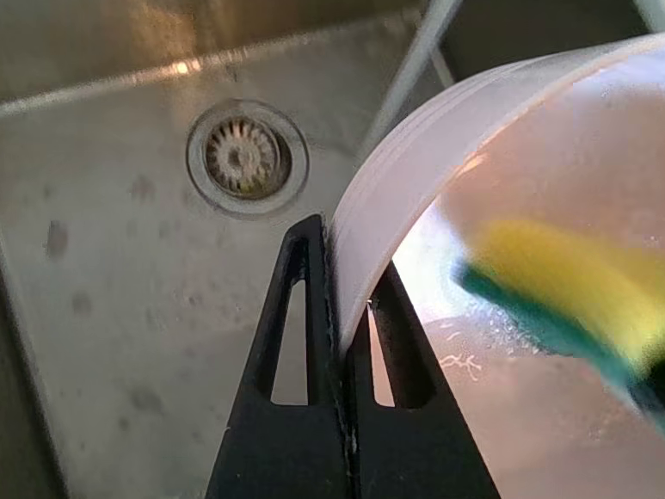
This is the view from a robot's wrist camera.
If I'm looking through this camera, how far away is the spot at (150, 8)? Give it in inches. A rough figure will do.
Roughly 17 in from the viewpoint.
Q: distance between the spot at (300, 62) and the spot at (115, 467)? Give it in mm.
Approximately 410 mm.
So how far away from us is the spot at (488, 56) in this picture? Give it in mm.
Looks like 541 mm.
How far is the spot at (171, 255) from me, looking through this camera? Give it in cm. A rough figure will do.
The spot at (171, 255) sits about 48 cm away.
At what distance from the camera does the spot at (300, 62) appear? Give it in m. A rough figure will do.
I'd say 0.56 m.
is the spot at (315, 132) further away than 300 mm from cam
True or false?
True
